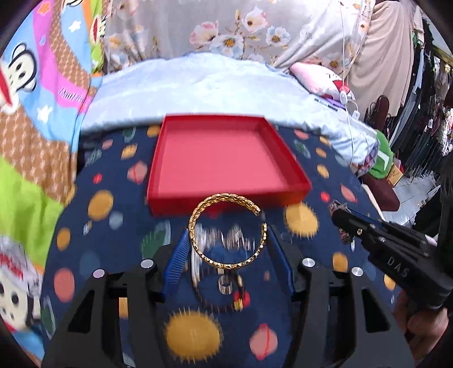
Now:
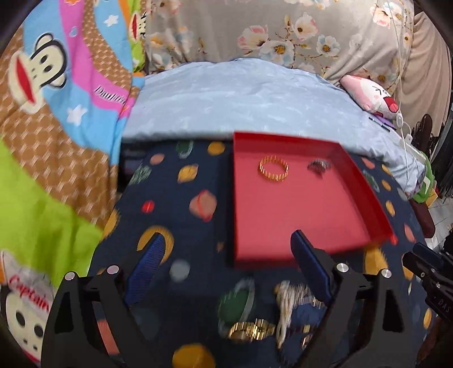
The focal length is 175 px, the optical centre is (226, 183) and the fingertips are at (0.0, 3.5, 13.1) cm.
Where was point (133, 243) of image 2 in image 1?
[84, 206]
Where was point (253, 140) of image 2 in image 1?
[181, 120]
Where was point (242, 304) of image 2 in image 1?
[161, 242]
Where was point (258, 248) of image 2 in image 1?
[171, 193]
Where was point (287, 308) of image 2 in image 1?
[198, 245]
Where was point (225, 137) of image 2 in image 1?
[161, 121]
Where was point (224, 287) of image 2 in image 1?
[146, 230]
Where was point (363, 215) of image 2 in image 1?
[284, 172]
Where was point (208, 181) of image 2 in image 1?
[144, 155]
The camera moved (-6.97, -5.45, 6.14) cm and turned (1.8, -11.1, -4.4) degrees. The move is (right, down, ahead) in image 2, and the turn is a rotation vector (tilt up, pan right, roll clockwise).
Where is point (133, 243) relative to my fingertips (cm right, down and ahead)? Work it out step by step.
In image 1: (84, 206)
Lens distortion: too large to triangulate
Depth ≈ 20.8 cm
Right of the camera ≈ -12.9 cm
Down from the camera ≈ 8.3 cm
From the fingertips = (right, down, depth) − fingertips = (-12.9, 8.3, 20.8) − (0.0, 3.5, 13.1) = (-12.9, 4.8, 7.7) cm
Would the fingertips close on that exact spot? no
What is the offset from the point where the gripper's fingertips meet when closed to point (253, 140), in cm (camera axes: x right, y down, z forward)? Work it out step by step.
In image 1: (181, 120)
Lens distortion: too large to triangulate
Depth ≈ 33.1 cm
Right of the camera ≈ 5.2 cm
Down from the camera ≈ -8.5 cm
From the fingertips = (right, down, depth) − fingertips = (5.2, -8.5, 33.1) − (0.0, 3.5, 13.1) = (5.2, -12.0, 20.0) cm
Would the fingertips close on that exact spot? no
